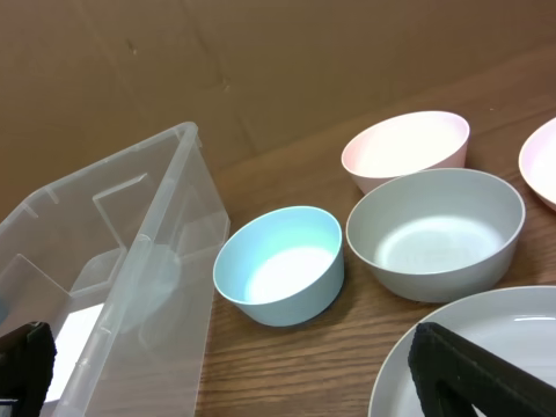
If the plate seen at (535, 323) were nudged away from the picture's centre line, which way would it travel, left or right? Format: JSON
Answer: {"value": "right"}
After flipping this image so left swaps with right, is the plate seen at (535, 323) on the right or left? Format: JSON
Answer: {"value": "left"}
